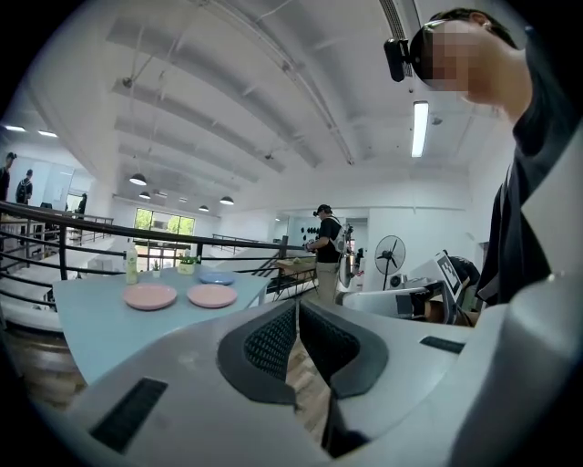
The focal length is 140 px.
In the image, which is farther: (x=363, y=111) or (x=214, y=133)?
(x=214, y=133)

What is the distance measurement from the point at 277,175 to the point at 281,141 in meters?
1.668

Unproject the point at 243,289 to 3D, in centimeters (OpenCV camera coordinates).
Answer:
(-32.5, 36.1, 83.2)

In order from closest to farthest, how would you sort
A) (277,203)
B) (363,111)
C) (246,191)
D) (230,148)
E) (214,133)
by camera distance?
(363,111), (214,133), (230,148), (277,203), (246,191)

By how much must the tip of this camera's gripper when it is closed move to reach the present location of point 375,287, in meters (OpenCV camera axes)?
(1.800, 1.139, 2.580)

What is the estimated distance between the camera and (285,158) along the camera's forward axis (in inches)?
153.65

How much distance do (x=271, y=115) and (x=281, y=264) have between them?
9.720ft

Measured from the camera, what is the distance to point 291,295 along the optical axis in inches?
93.50

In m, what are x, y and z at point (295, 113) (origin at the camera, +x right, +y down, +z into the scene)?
(0.034, -2.410, 2.256)

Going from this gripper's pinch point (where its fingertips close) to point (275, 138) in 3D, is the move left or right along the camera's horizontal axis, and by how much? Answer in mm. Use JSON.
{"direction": "left", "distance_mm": 472}

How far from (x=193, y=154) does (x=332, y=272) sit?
5.042 meters

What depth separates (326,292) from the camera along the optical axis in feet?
5.571

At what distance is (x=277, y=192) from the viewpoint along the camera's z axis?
15.450 feet

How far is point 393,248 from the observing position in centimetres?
233.5

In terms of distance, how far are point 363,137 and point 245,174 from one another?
163.04 inches

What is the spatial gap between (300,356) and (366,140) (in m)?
3.714

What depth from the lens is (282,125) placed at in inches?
103.35

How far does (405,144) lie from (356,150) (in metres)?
1.093

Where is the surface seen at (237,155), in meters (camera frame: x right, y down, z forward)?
(-1.802, -2.500, 3.891)

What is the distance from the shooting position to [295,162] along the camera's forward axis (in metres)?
4.040

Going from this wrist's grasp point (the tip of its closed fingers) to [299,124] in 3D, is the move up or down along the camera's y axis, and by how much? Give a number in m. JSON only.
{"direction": "up", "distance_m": 2.423}

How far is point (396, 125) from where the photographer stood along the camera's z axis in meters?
1.750

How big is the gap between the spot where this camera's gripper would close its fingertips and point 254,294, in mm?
780

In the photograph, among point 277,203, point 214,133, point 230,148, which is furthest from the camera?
point 277,203

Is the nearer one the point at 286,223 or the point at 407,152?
the point at 407,152

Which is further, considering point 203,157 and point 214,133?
point 203,157

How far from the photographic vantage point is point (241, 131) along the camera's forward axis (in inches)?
115.90
